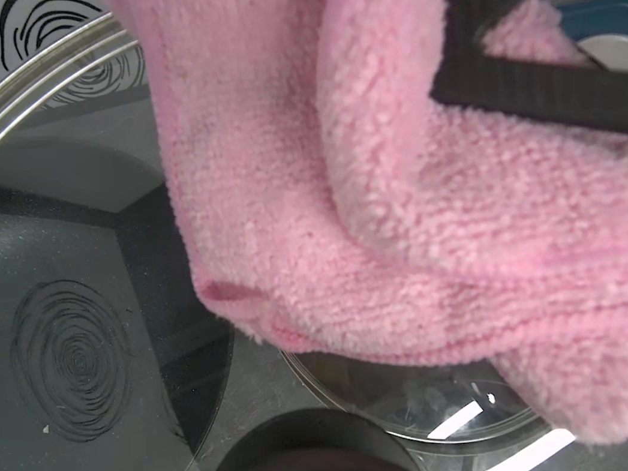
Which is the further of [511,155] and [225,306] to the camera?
[225,306]

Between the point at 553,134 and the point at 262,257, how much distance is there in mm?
62

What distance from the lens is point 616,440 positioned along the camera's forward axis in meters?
0.071

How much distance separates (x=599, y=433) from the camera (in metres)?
0.072

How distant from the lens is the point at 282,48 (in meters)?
0.090

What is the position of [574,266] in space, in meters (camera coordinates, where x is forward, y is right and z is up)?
(0.072, 0.047, -0.006)

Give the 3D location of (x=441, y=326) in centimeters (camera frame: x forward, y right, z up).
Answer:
(7.7, 2.5, -1.7)

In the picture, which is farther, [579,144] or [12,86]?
[12,86]

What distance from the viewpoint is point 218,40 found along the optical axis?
0.094m

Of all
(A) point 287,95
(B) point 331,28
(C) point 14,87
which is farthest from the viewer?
(C) point 14,87

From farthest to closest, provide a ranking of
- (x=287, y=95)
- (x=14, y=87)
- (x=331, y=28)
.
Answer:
(x=14, y=87) → (x=287, y=95) → (x=331, y=28)

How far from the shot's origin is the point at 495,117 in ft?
0.268

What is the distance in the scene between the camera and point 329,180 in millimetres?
85

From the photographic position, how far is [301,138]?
88 millimetres

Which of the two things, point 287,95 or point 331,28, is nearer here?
point 331,28

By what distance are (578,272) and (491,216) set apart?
0.019 meters

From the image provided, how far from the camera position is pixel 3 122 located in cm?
15.7

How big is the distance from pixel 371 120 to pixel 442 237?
0.074 ft

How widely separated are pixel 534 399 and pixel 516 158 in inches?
1.77

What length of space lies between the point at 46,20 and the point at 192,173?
44.3cm

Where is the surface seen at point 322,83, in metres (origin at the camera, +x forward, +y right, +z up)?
(0.072, 0.002, 0.024)

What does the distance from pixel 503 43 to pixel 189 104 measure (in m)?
0.068

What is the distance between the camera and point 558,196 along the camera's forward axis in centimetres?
7.4
